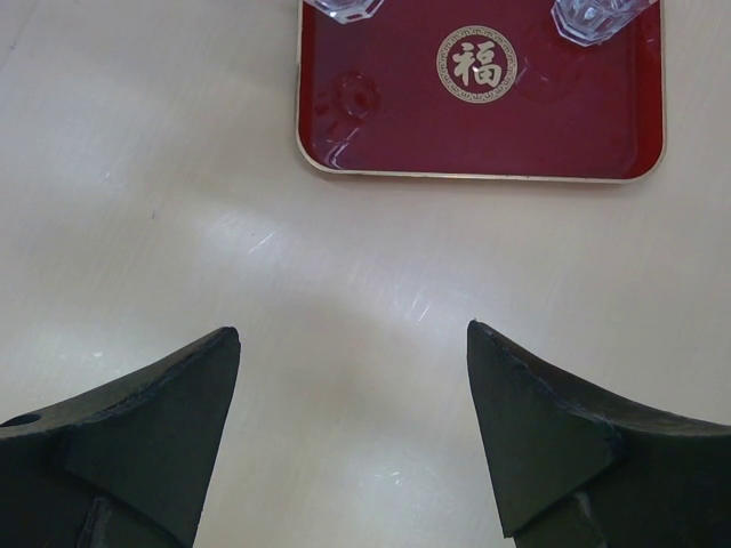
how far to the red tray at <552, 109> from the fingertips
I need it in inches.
I'd put it at 9.5 in.

